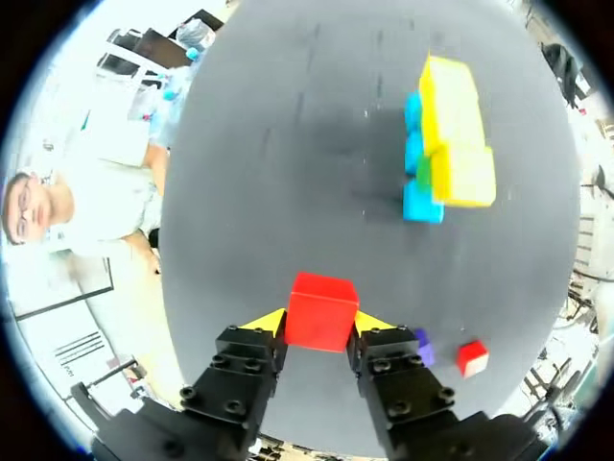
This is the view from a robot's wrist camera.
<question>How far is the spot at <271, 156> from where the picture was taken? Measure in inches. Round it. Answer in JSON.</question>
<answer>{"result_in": 8}</answer>
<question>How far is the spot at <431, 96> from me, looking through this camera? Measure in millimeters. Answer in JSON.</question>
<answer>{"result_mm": 84}</answer>
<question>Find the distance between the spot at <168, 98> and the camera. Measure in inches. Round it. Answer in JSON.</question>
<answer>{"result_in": 25}</answer>
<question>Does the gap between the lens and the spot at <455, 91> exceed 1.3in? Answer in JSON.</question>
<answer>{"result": true}</answer>
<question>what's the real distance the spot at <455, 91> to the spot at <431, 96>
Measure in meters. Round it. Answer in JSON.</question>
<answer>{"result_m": 0.02}</answer>
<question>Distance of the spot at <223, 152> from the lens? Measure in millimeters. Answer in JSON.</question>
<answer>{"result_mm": 214}</answer>
